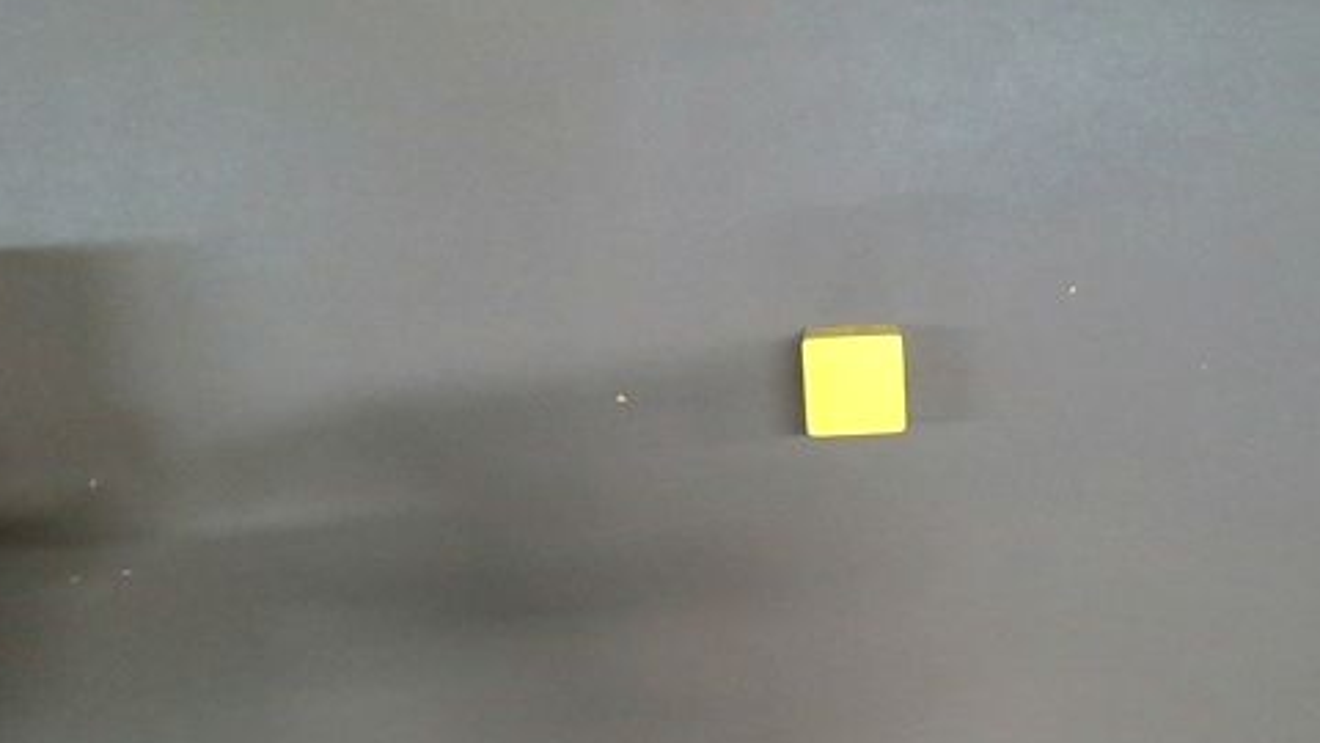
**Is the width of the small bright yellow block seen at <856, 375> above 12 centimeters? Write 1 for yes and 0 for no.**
0

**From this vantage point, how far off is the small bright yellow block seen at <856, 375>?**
52.6 centimeters

